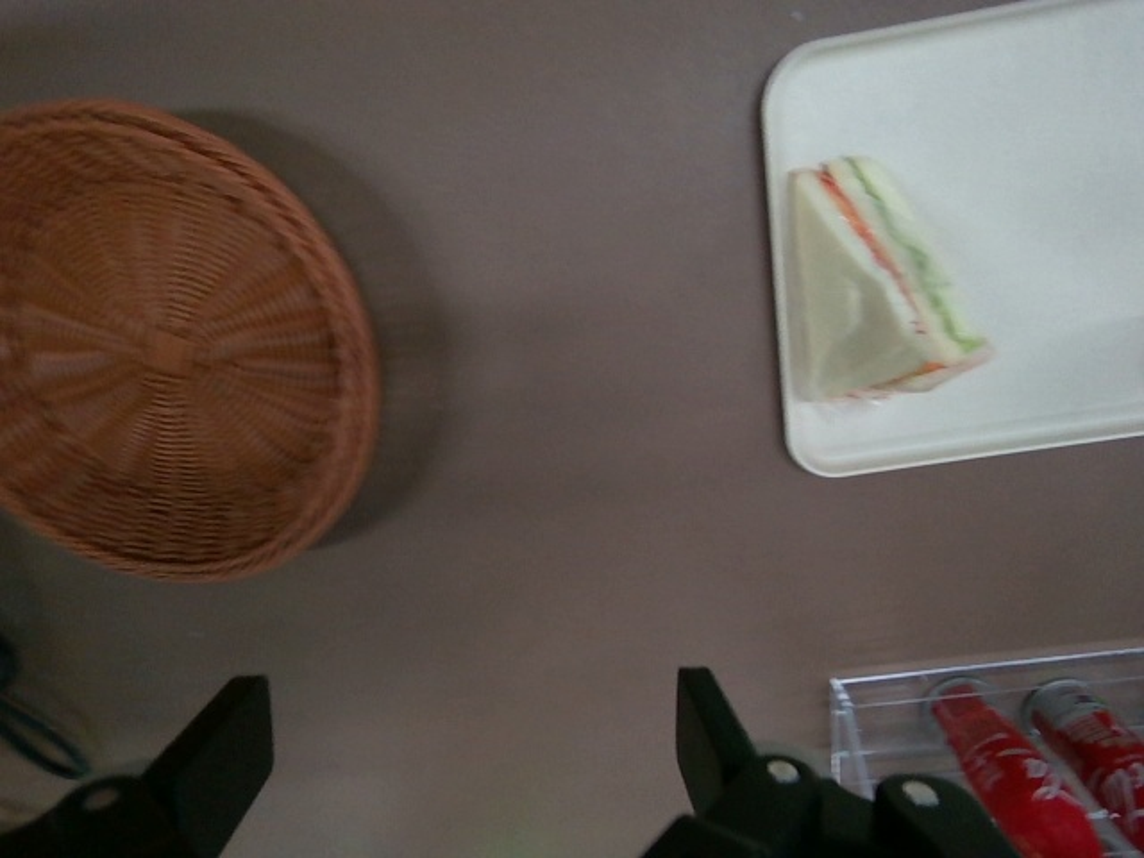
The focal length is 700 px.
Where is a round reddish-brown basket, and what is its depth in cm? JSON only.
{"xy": [161, 340], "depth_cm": 45.4}
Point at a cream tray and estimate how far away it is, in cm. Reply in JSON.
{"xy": [1055, 108], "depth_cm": 40.0}
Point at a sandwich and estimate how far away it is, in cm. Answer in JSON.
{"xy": [876, 286], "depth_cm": 41.9}
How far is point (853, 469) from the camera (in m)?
0.475
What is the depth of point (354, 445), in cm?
42.6
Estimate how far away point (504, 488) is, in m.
0.493
